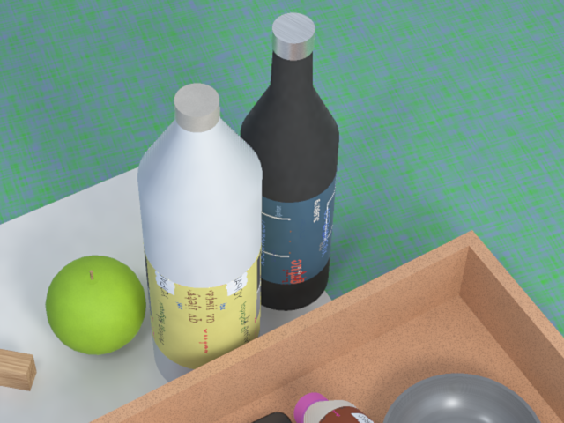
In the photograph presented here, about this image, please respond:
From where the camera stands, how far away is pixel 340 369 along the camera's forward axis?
1.20 meters

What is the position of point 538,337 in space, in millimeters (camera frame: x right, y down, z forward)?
(202, 99, 1153)

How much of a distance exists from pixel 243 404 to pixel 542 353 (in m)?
0.24

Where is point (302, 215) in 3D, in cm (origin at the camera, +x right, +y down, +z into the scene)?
(1.6, 0.3, 113.8)

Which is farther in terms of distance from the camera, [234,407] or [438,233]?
[438,233]

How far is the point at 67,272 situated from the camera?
1176 mm

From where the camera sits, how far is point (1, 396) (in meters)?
1.19

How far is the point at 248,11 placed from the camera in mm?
1460

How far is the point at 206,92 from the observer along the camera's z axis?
97.4 centimetres

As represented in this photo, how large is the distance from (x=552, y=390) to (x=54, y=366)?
0.41 m

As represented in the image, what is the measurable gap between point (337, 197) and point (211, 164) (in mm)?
346

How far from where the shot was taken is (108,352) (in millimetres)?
1185

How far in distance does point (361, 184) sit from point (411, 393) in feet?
0.79

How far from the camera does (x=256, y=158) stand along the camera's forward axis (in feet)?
3.39

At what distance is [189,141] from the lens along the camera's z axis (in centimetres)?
98.0

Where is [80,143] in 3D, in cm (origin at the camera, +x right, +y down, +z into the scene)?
(-18.6, -6.3, 135.2)

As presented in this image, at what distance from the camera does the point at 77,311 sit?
115.7cm

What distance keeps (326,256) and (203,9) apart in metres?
0.36

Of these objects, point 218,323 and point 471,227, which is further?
point 471,227

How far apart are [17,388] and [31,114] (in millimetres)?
299
